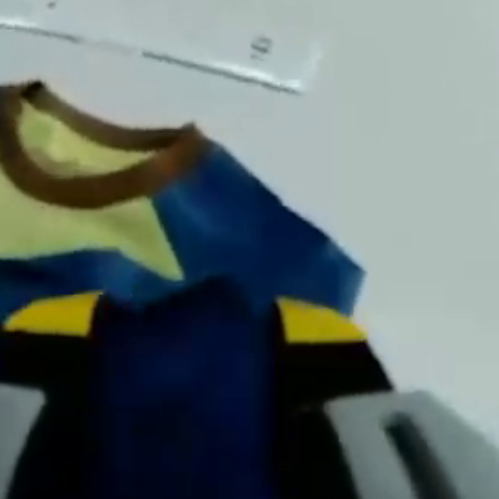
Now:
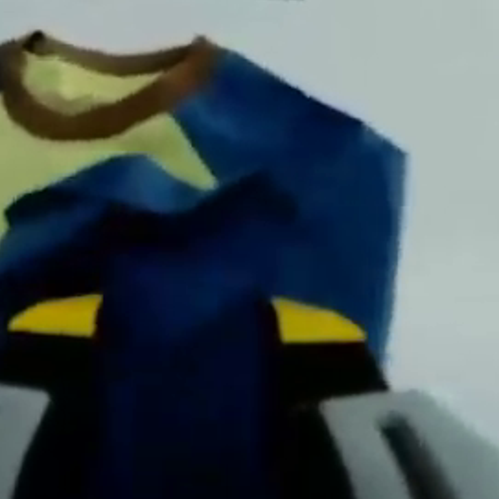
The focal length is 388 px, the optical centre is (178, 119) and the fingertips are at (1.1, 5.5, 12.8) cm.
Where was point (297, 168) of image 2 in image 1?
[260, 274]
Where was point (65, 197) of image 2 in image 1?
[38, 272]
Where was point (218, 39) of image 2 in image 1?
[207, 129]
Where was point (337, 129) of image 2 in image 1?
[304, 241]
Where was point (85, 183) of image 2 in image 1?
[59, 264]
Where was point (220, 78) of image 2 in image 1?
[202, 170]
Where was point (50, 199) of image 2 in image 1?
[24, 270]
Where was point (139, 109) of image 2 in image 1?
[122, 187]
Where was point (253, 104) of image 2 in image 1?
[229, 202]
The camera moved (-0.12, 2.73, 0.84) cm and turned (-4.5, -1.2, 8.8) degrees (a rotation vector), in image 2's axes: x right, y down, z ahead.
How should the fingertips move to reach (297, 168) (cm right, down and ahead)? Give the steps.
Match in image 1: (260, 274)
Lens distortion: too large to triangulate
Estimated depth ≈ 15.2 cm
Right of the camera ≈ 4.8 cm
Down from the camera ≈ 2.0 cm
From the fingertips = (right, down, depth) - fingertips = (4.8, 2.0, 15.2) - (1.1, 5.5, 12.8) = (3.7, -3.5, 2.4) cm
Between the fingers? no
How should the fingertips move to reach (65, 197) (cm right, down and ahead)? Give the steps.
Match in image 1: (38, 272)
Lens distortion: too large to triangulate
Estimated depth ≈ 13.3 cm
Right of the camera ≈ -4.1 cm
Down from the camera ≈ 2.8 cm
From the fingertips = (right, down, depth) - fingertips = (-4.1, 2.8, 13.3) - (1.1, 5.5, 12.8) = (-5.2, -2.7, 0.5) cm
Between the fingers? no
